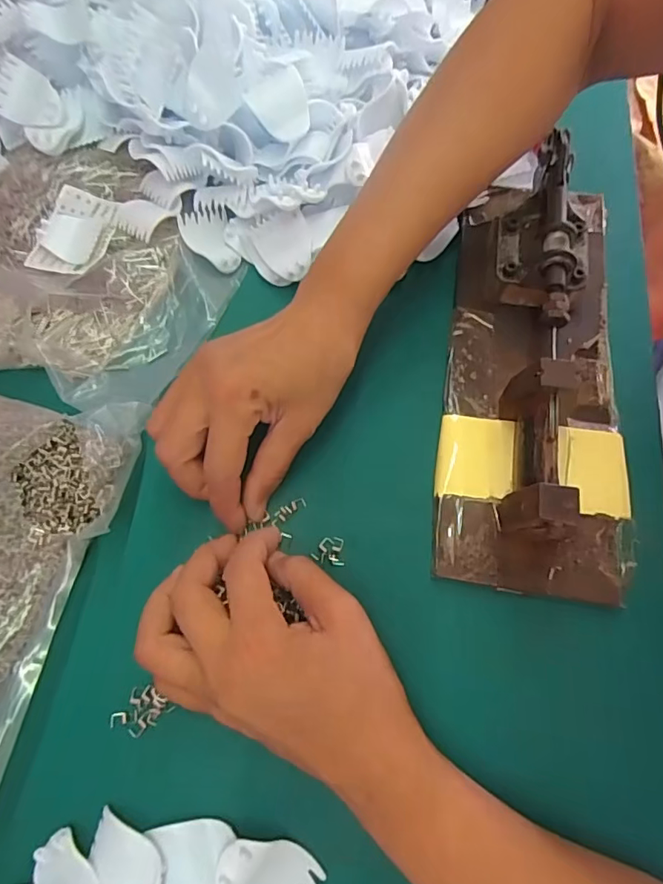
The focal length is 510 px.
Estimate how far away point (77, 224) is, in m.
0.352
